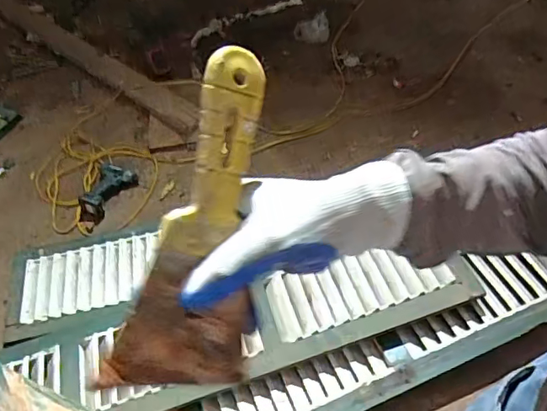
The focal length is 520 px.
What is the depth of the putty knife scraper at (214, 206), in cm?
31.0
